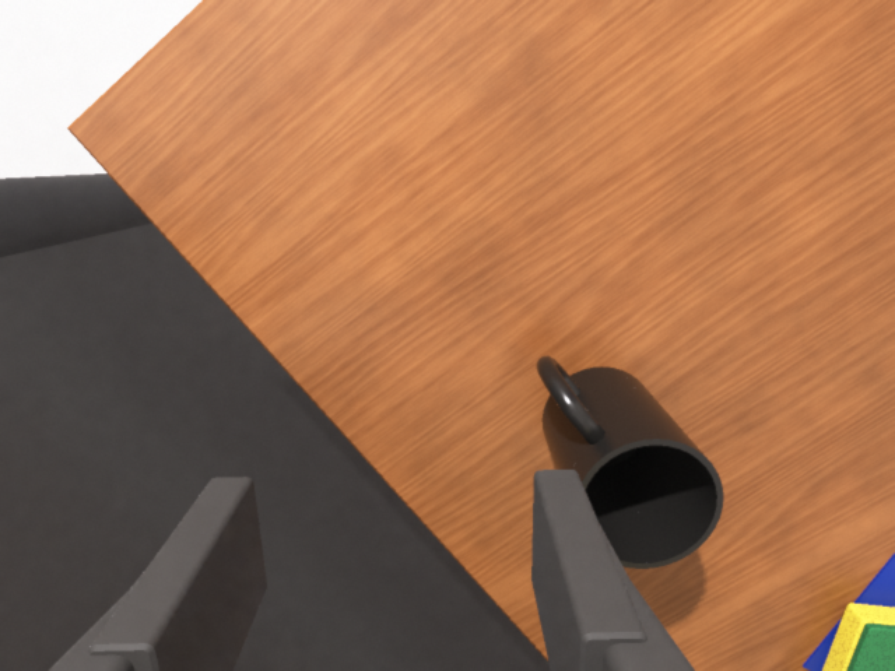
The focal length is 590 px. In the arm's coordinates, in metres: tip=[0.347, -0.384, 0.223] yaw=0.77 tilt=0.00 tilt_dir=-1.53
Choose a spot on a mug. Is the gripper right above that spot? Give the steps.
Mug: pixel (638, 484)
Where the gripper would land: (429, 276)
Offset right in the picture ≈ 0.118 m
Offset up in the picture ≈ -0.117 m
Picture right, in the arm's axes = (cos(yaw), sin(yaw)) = (cos(0.77), sin(0.77)) = (0.718, 0.696)
Picture up, in the arm's axes = (-sin(yaw), cos(yaw)) = (-0.696, 0.718)
Move = offset right × picture right + offset up × picture up = 0.118 × (0.718, 0.696) + (-0.117) × (-0.696, 0.718) = (0.166, -0.002) m
Goal = tip + move = (0.347, -0.384) + (0.166, -0.002) = (0.513, -0.386) m
Distance to move = √(0.166² + (-0.002)²) = 0.166 m
Lined up (within 0.02 m)? 0.166 ≥ 0.02, so no
